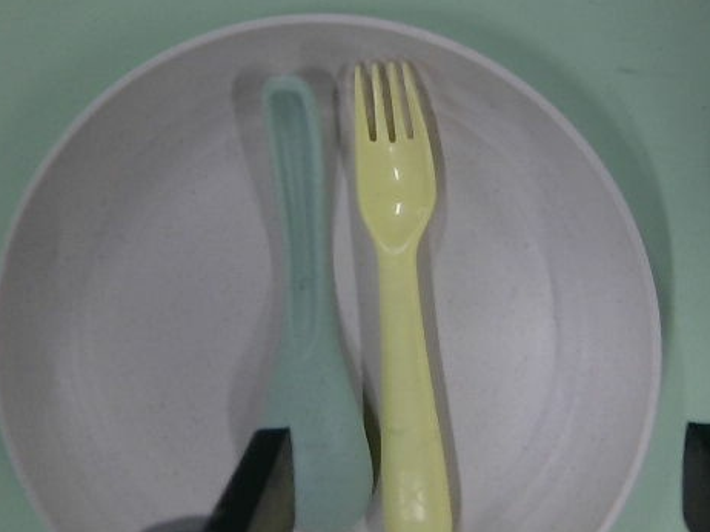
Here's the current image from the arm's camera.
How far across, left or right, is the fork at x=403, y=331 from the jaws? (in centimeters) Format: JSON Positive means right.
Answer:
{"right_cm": -2.2}
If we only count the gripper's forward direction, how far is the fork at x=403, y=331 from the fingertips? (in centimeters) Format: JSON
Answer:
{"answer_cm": 6.6}
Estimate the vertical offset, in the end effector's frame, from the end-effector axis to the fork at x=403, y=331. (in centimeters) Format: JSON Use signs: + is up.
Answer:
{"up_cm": 0.8}
